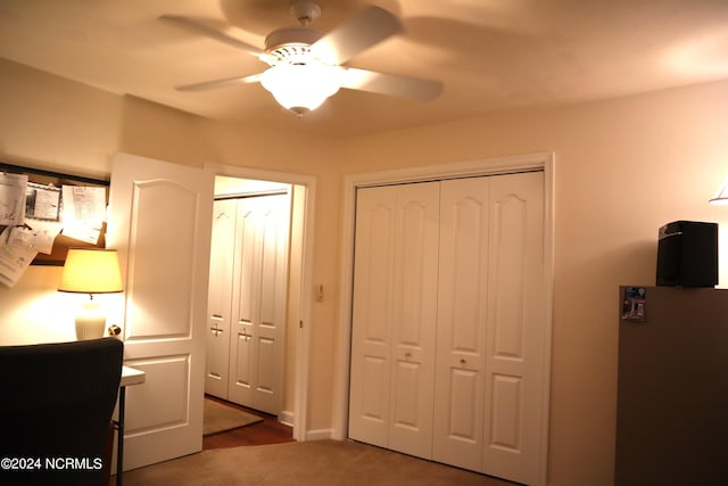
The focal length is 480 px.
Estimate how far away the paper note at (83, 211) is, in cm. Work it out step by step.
Edges: (84, 186), (85, 242)
Actual size ~ 35.0 cm
Size in pixels = sqrt((85 - 84)**2 + (242 - 186)**2) = 56 px
Distance = focal length * actual size / size in pixels = 480 * 35.0 / 56 = 300.0 cm
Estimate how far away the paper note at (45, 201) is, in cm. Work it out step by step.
Edges: (43, 184), (43, 220)
Actual size ~ 20.5 cm
Size in pixels = 220 - 184 = 36 px
Distance = focal length * actual size / size in pixels = 480 * 20.5 / 36 = 273.3 cm
